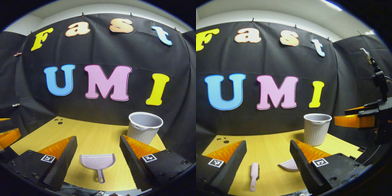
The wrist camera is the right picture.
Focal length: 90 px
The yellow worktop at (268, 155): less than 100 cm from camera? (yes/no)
yes
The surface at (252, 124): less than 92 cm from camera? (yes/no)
yes
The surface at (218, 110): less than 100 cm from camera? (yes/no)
yes
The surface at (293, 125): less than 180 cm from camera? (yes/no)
yes
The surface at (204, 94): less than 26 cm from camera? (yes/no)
no
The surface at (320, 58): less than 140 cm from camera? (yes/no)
yes
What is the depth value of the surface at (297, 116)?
approx. 88.3 cm
